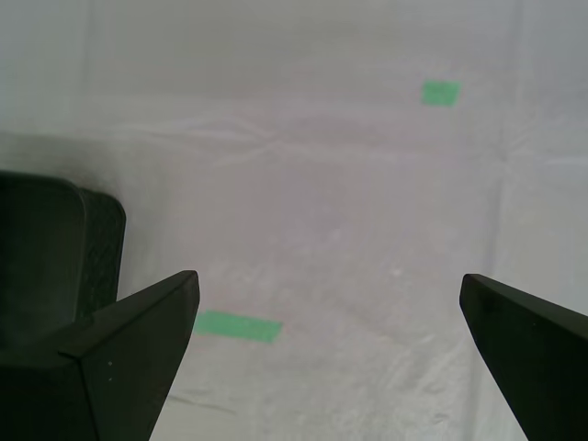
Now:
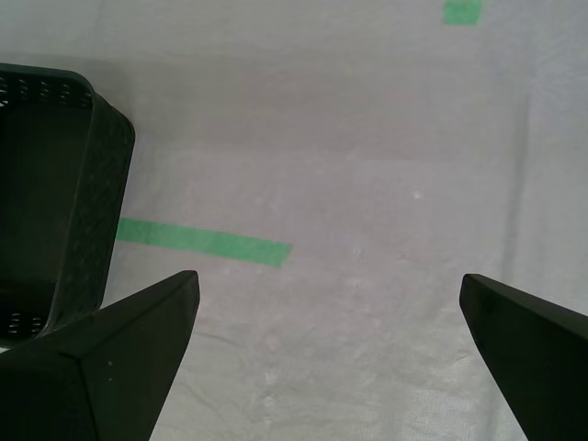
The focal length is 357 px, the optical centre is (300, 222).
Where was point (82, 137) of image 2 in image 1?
[73, 218]
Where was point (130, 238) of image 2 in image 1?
hidden
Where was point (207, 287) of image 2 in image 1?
[205, 363]
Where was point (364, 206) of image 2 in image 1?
[348, 285]
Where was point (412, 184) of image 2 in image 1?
[393, 264]
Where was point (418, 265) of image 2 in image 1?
[399, 339]
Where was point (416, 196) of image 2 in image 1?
[396, 275]
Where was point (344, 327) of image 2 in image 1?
[332, 396]
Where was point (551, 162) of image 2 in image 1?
[521, 242]
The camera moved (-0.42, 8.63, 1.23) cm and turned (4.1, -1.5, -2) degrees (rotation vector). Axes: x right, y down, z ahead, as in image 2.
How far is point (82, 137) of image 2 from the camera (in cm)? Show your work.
In image 1: (73, 218)
Lens distortion: small
With the camera's turn undone = (73, 218) rotated by (-4.1, 1.5, 2) degrees = (86, 236)
Parallax in y = 236 - 137 = 99 px
Pixels from centre = 236 - 222 = 14 px
Depth = (focal length · move down - pixels from centre · move ahead) / parallax = (357 · 8.63 - 14 · 1.23) / 99 = (3080.91 - 17.22) / 99 = 3063.69 / 99 = 30.9 cm
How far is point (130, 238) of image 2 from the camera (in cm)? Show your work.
In image 1: hidden, so can't triangulate
Depth ≈ 29.4 cm
